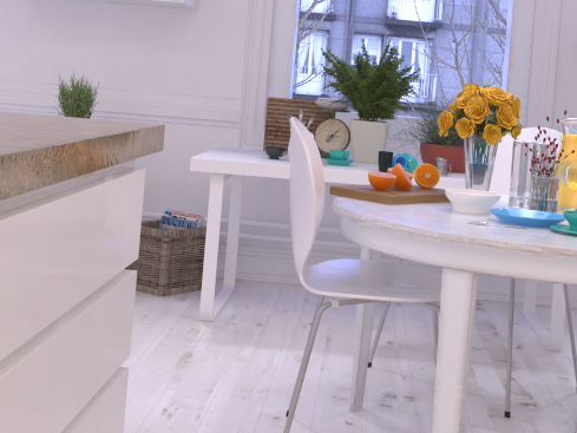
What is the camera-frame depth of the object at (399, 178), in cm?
299.5
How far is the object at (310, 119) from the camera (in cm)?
461.4
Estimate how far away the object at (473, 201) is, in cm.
276.3
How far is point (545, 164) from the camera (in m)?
2.722
